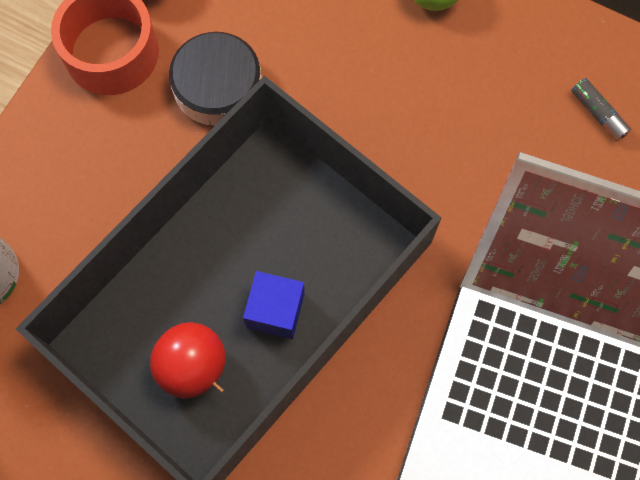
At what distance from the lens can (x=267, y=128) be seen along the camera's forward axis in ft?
2.906

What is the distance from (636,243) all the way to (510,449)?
0.208 m

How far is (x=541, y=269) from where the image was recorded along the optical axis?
773 mm

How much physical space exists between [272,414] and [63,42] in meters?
0.401

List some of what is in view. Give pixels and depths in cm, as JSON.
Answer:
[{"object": "battery", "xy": [601, 109], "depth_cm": 87.6}, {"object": "can", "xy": [212, 75], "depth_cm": 86.6}]

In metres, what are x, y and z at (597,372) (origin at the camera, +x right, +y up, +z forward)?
(0.239, -0.114, 0.809)

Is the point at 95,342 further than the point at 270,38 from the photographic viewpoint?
No

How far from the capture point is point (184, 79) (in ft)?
2.839

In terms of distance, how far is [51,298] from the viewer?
0.763 meters

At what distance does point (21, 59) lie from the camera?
168.3 cm

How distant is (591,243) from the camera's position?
726 millimetres

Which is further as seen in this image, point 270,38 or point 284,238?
point 270,38

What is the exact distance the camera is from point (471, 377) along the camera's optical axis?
2.648 feet

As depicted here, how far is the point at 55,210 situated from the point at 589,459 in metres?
0.522

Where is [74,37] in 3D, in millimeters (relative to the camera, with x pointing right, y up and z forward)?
(-238, 197, 910)

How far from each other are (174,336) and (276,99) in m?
0.228

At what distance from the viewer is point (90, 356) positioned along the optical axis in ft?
2.697

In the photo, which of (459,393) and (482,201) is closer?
(459,393)
